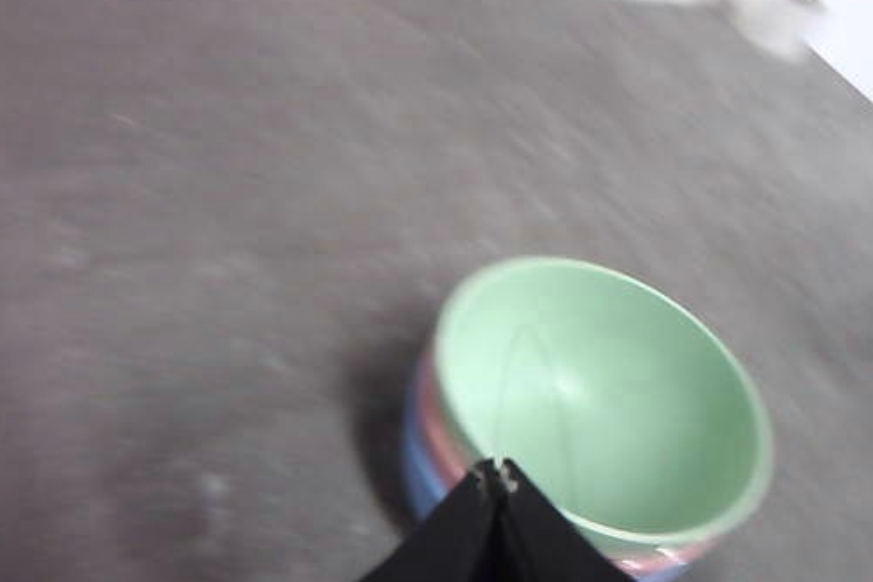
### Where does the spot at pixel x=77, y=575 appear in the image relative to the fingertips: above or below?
Below.

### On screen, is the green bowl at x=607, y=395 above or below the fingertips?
Above.

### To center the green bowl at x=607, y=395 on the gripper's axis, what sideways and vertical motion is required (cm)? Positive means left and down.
-6.0, 11.2

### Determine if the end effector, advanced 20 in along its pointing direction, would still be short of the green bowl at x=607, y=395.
No.

